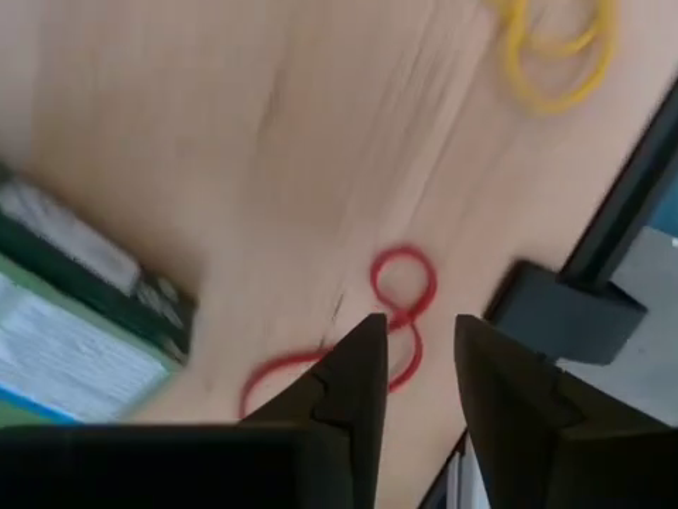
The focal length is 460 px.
Prompt: Sideways adjustment for the green-white-blue packet at (33, 332)? I need it in centimetres.
Response: Relative to the jaws, the side-to-side position of the green-white-blue packet at (33, 332) is 8.3 cm left.

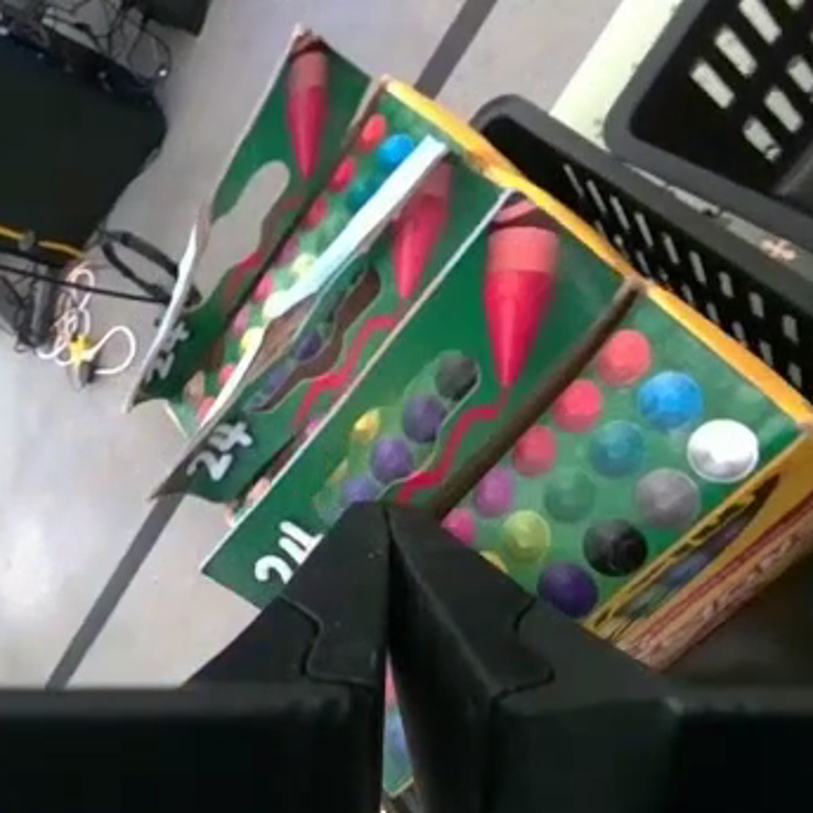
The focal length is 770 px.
Prompt: Sideways adjustment for the crayon box at (499, 428)? I need it in centimetres.
Response: Relative to the jaws, the side-to-side position of the crayon box at (499, 428) is 1.8 cm right.

